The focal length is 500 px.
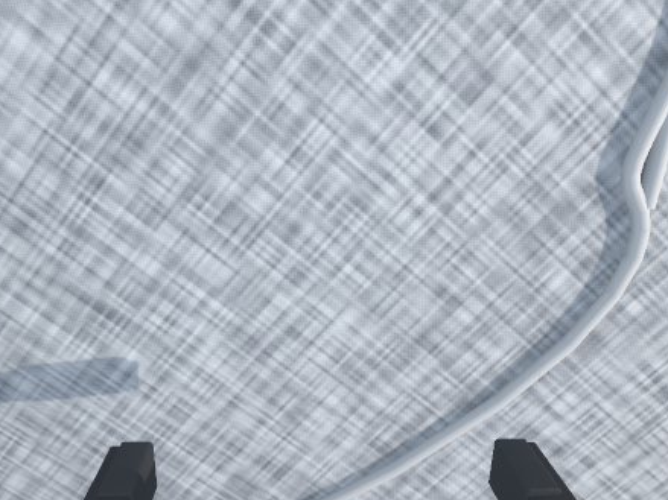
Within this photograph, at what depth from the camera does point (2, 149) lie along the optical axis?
6.63 inches

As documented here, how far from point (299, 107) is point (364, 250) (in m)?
0.06

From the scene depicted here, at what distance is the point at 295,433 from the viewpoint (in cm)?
21.5

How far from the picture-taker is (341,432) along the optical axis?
0.22 meters

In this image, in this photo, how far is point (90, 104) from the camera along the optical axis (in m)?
0.17

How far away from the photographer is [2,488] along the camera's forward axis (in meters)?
0.21

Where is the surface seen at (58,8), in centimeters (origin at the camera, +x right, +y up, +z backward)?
(-8.9, 7.8, -15.7)

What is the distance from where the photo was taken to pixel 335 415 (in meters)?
0.21

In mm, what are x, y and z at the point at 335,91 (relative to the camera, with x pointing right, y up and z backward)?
(0, 54, -173)

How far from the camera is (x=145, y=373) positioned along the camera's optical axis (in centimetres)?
20.0

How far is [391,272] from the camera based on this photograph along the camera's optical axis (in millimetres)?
195

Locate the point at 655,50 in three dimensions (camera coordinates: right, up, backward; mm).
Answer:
(107, 67, -178)

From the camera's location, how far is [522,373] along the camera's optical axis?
211mm
